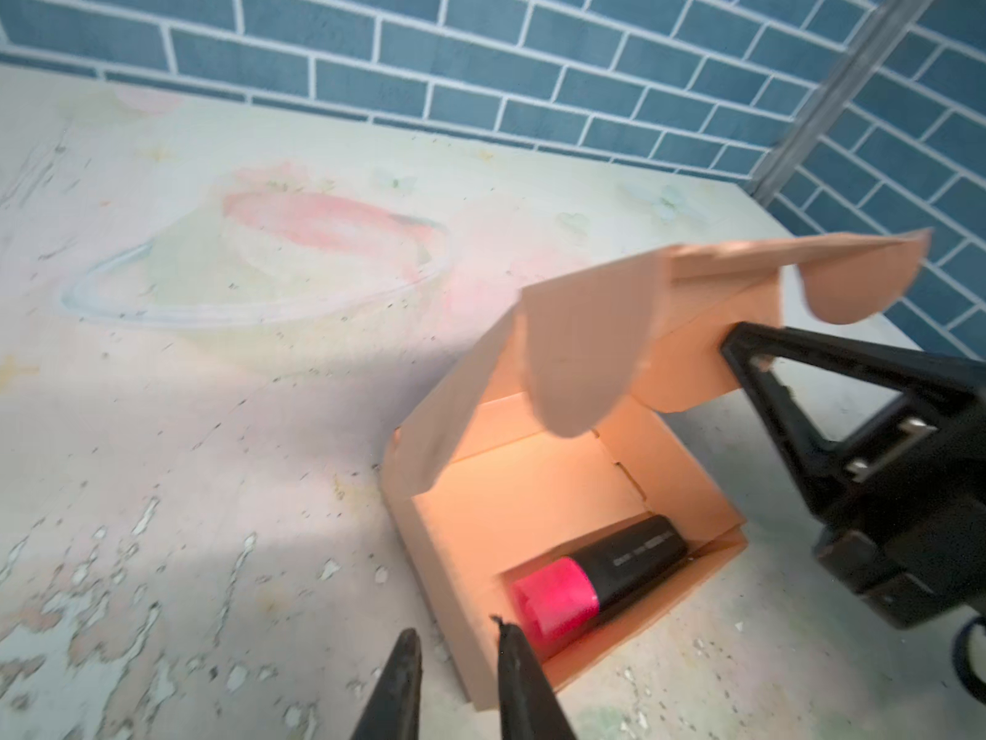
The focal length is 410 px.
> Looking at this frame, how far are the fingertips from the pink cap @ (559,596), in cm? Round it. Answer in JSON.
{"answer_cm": 11}
